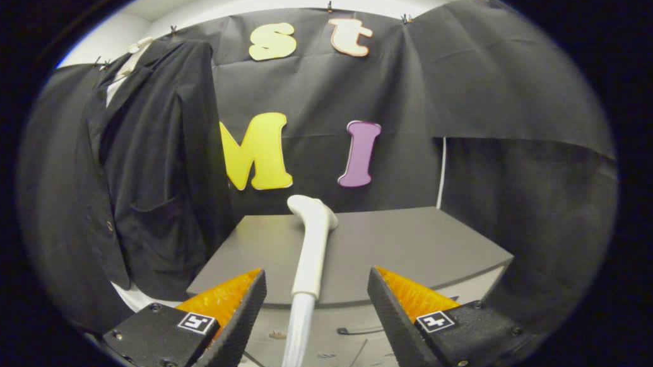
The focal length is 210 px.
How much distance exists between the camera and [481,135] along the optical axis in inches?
24.12

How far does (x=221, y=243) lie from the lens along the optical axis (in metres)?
0.437

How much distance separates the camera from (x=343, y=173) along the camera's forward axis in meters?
0.952

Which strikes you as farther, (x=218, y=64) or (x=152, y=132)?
(x=218, y=64)

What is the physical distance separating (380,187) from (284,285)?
787 millimetres

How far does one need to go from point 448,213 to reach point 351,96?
809 mm

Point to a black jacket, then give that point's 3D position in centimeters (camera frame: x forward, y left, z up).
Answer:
[144, 170], at (27.1, 33.6, 3.6)

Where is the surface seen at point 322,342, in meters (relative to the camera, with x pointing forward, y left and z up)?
(0.201, 0.003, -0.249)

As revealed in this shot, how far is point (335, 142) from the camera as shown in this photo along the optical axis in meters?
0.922

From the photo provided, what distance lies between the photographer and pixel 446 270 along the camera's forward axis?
0.988 feet

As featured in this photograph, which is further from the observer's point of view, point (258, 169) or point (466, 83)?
point (258, 169)

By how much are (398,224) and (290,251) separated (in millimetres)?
305

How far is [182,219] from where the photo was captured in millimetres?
330

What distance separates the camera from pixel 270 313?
235 millimetres

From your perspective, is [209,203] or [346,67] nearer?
[209,203]

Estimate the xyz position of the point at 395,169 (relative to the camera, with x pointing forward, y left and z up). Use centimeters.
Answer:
(96.6, -33.4, 7.9)

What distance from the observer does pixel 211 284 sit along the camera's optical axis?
0.265 meters

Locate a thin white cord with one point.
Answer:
(442, 170)

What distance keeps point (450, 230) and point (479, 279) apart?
8.47 inches
